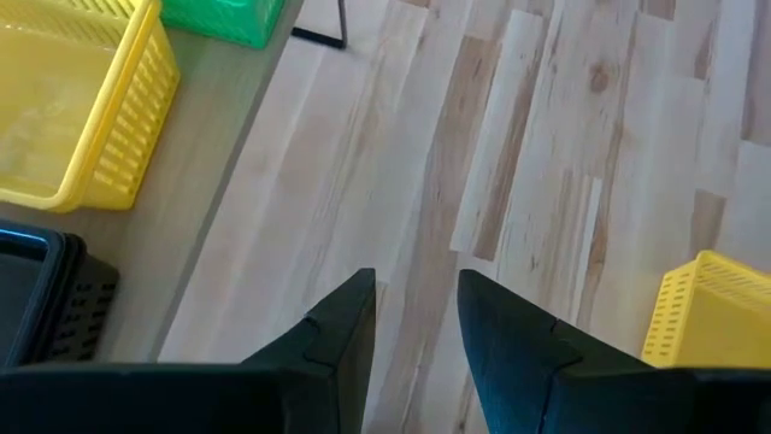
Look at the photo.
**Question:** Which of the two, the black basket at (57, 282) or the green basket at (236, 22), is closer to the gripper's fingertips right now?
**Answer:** The black basket.

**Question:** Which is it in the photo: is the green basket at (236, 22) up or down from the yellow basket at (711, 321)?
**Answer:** Up.

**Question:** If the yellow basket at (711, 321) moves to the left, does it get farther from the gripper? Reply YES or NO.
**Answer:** NO.

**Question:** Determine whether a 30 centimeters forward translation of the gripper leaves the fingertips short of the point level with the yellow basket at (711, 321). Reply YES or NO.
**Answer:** NO.

